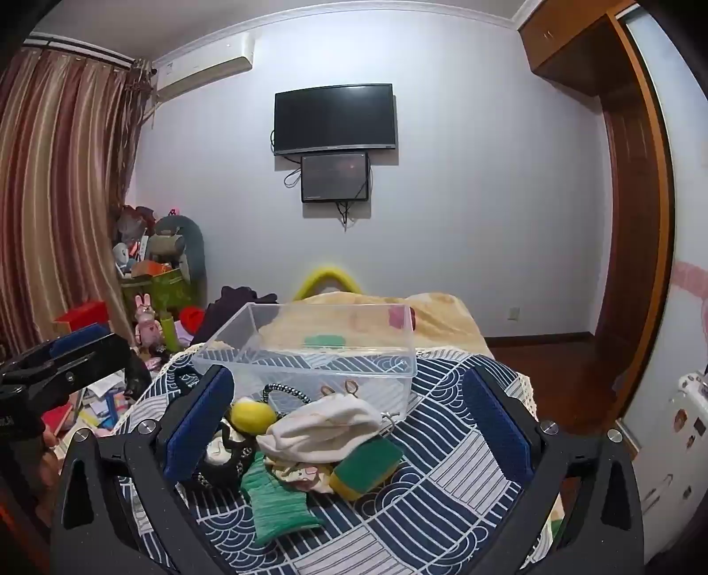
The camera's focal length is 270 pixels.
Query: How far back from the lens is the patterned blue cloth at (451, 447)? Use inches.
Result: I'd say 9.2 inches.
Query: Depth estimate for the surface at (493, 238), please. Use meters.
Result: 1.522 meters from the camera.
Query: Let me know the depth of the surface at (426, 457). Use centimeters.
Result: 23.0 centimeters or so.
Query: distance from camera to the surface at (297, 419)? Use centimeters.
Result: That's 21.0 centimeters.
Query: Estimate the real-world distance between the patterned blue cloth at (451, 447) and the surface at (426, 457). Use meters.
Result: I'd say 0.028 meters.
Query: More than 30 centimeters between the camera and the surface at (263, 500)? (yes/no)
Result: No.
